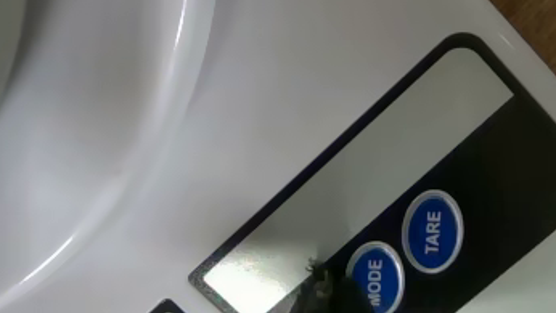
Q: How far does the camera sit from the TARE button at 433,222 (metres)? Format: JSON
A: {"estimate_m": 0.095}
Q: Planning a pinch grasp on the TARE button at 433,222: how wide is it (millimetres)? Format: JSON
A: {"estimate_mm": 11}
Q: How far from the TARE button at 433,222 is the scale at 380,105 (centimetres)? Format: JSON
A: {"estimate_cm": 2.3}
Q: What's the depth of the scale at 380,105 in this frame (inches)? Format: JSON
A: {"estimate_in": 3.6}
